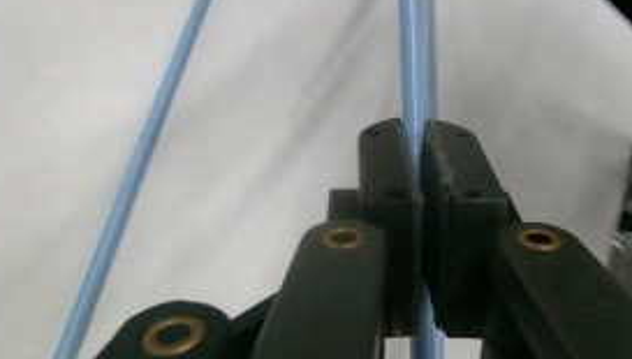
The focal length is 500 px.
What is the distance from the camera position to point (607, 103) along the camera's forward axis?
0.30 metres

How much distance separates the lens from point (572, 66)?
30.2 cm

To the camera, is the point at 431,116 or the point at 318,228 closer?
the point at 318,228

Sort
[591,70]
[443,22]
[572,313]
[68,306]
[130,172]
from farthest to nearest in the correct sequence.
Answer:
[591,70] > [443,22] > [130,172] > [68,306] > [572,313]

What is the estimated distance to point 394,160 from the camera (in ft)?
0.34

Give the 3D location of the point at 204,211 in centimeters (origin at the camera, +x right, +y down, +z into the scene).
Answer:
(-3.6, 1.1, 17.1)

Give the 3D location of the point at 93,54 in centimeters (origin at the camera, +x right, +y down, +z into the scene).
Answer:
(-7.3, -4.1, 18.1)

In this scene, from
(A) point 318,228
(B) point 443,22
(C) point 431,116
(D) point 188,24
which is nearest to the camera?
(A) point 318,228

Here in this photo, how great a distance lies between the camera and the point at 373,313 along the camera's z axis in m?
0.06

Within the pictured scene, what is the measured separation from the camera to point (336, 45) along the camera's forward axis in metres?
0.23

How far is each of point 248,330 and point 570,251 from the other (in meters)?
0.05

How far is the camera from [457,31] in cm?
27.0

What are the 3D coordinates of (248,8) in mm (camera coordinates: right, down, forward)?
(-27, -71, 218)

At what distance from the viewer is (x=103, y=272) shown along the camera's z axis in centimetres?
15.1

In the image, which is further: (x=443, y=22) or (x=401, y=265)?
(x=443, y=22)

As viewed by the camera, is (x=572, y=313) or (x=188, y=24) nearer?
(x=572, y=313)

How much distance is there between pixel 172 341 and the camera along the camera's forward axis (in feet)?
0.22

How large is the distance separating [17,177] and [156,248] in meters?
0.04

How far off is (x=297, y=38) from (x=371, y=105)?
43 millimetres

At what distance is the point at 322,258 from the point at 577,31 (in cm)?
32.2

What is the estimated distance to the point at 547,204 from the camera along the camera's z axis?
0.789ft

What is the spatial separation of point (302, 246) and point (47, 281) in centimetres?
9.7

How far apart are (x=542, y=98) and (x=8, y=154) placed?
0.826ft
